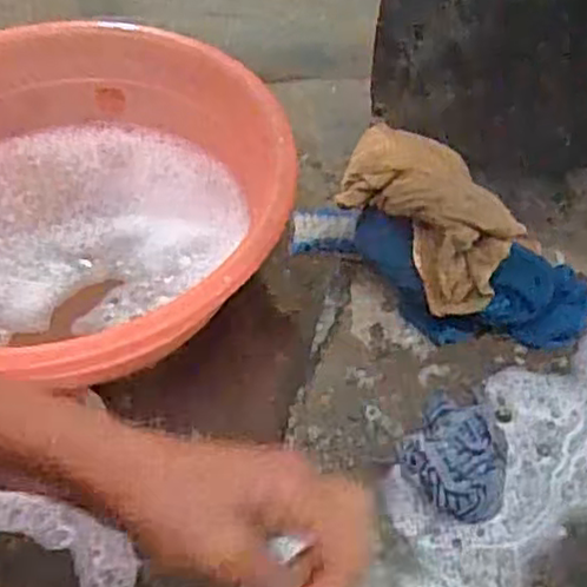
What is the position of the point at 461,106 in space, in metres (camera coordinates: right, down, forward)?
(0.132, -0.147, 0.622)

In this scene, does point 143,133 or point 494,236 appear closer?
point 494,236

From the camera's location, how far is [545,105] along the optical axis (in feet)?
1.961

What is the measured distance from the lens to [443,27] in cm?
58.5

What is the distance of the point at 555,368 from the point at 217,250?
35.8cm

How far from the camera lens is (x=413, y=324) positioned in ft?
2.136

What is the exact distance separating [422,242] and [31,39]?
0.529 metres

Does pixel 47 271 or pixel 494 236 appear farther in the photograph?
pixel 47 271

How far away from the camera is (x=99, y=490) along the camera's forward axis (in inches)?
14.46

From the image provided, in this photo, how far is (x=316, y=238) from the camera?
70.8 centimetres

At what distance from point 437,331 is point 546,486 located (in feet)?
0.476

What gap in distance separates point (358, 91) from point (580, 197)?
18.12 inches

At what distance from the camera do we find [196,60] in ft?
2.860

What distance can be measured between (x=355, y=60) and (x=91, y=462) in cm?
80.7

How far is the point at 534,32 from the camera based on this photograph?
0.572 metres

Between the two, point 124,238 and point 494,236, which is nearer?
point 494,236

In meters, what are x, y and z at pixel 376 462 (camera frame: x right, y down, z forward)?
(0.058, 0.116, 0.573)

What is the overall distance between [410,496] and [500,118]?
0.945 feet

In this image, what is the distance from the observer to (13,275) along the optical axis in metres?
0.823

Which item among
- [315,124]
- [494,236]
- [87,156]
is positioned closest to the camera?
[494,236]

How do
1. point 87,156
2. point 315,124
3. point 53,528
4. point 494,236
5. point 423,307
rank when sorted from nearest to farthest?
point 494,236 < point 423,307 < point 53,528 < point 87,156 < point 315,124

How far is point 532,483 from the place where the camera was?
55.9 centimetres

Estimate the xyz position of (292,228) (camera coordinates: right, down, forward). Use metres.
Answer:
(0.000, -0.057, 0.707)
